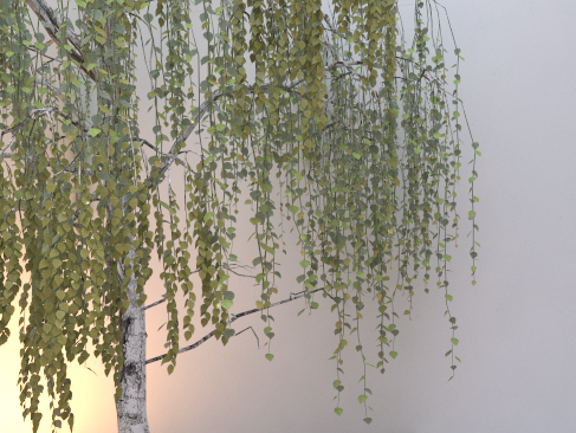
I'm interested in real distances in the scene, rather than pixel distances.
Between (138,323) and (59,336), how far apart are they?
1213mm

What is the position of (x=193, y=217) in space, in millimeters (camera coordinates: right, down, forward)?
(-227, 7, 2642)

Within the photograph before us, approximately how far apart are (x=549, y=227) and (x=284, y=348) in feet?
3.66

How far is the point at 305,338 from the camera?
13.0 feet

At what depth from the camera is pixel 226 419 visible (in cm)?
405

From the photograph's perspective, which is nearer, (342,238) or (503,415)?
(342,238)

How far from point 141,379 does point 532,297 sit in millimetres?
1391

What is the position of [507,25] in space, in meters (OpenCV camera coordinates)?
(0.78, -0.72, 3.77)

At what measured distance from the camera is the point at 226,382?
4051 mm

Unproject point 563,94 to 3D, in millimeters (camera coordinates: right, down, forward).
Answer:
(978, -472, 3688)

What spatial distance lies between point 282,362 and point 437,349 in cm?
61

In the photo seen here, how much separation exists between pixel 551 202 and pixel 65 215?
1.89 meters

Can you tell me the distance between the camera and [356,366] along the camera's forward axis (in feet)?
12.8

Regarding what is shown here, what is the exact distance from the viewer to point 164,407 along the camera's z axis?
4.13 meters

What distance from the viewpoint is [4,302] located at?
249 centimetres

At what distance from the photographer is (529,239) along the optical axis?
3.70 meters

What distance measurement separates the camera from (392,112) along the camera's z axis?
331 cm

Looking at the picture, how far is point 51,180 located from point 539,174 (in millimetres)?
1809

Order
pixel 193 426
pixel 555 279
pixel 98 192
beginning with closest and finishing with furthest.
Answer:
pixel 98 192, pixel 555 279, pixel 193 426

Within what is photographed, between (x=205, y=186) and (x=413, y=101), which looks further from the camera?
(x=413, y=101)

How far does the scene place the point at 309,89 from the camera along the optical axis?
284 centimetres

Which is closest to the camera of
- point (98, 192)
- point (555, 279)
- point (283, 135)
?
point (98, 192)

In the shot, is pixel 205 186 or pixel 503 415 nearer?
pixel 205 186
